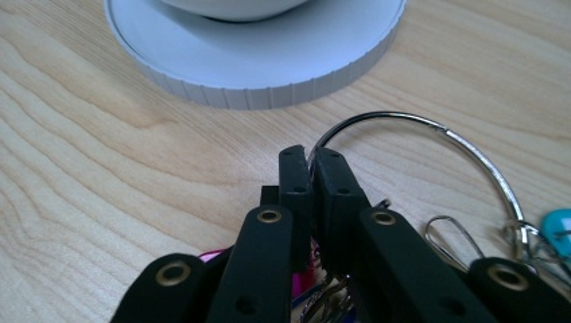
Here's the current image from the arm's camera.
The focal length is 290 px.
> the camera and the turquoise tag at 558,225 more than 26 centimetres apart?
no
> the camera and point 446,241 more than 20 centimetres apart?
no
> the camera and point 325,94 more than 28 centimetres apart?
no
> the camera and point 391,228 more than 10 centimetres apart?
no
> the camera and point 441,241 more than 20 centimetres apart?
no
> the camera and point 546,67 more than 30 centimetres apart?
no
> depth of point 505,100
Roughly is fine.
14 centimetres
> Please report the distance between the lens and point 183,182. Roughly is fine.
13 centimetres
